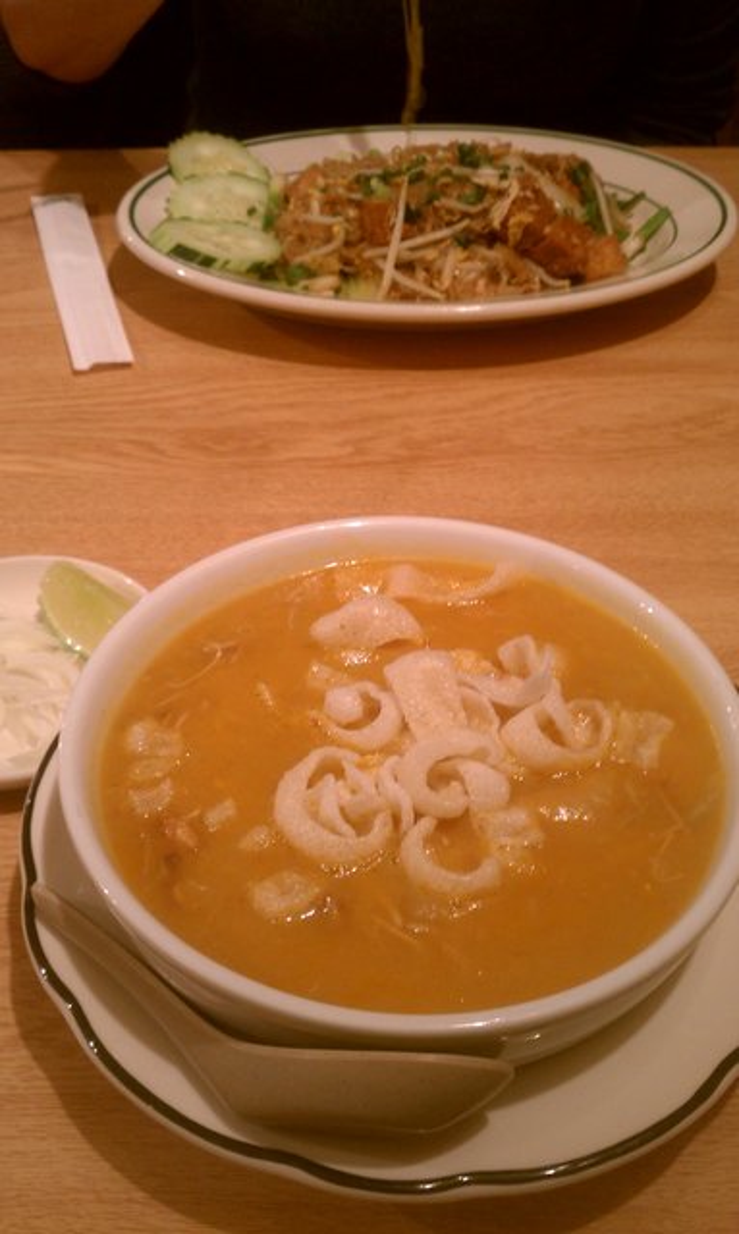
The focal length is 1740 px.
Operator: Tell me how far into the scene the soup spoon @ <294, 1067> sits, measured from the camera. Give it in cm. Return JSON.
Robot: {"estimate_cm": 43.1}
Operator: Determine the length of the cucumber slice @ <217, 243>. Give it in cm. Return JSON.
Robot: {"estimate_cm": 5.9}
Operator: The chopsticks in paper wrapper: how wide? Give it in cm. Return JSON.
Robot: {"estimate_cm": 2.5}
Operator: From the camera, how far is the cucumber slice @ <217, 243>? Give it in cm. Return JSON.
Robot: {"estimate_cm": 79.6}
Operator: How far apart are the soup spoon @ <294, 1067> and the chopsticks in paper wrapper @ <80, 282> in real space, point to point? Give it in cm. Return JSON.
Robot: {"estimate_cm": 46.1}
